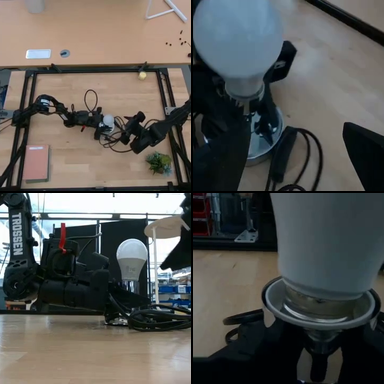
sideways move needed to align with the round silver disc at (270, 143) (mm)?
23 left
Project the fingertip-to-round silver disc at (270, 143) vector onto the approach axis: how long is it (mm)? Just the number.
72
What's the end-effector-frame vertical offset between the gripper's line and the round silver disc at (270, 143) (mm)?
66 down
